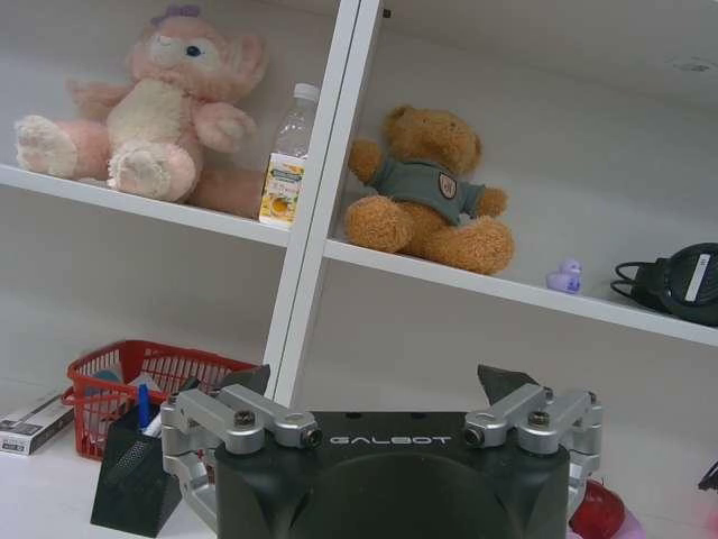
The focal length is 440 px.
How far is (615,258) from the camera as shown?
2.322 ft

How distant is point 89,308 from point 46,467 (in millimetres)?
260

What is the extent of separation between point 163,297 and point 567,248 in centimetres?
65.5

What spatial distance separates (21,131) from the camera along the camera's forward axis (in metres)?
0.480

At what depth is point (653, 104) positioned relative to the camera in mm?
681

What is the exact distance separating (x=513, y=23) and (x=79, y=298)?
75.8 cm

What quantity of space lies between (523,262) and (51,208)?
0.757 meters

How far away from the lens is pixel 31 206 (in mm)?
690

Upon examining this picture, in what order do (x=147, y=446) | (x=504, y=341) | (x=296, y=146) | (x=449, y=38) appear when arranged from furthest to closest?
(x=504, y=341) → (x=449, y=38) → (x=296, y=146) → (x=147, y=446)

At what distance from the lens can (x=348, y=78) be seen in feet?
1.466

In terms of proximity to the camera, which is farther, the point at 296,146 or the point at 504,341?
the point at 504,341

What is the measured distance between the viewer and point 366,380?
2.369 feet

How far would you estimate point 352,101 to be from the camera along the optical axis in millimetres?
449

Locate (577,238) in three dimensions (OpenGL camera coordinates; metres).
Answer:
(0.360, 0.056, -0.703)

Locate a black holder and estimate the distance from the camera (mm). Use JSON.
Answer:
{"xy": [135, 483], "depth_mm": 454}

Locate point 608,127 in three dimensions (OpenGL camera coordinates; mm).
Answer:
(401, 229, -685)

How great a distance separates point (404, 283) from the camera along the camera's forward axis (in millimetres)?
704

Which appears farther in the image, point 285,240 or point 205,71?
point 205,71
